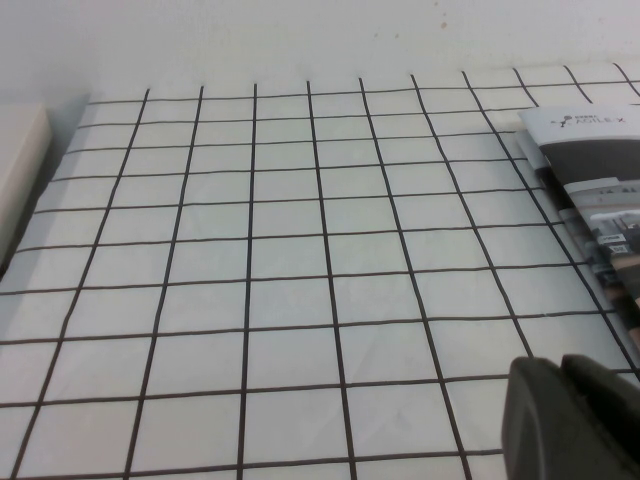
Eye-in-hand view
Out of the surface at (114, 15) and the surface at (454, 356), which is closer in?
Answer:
In the comparison between the surface at (114, 15) and the surface at (454, 356), the closer to the camera is the surface at (454, 356).
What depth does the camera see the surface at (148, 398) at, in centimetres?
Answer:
The surface at (148, 398) appears at a camera distance of 31.3cm.
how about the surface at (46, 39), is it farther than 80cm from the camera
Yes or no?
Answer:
no
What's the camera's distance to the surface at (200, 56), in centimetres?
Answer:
The surface at (200, 56) sits 54.9cm from the camera.
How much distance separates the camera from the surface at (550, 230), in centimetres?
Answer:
Looking through the camera, the surface at (550, 230) is about 41.9cm away.
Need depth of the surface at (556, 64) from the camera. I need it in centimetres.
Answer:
The surface at (556, 64) sits 58.3cm from the camera.
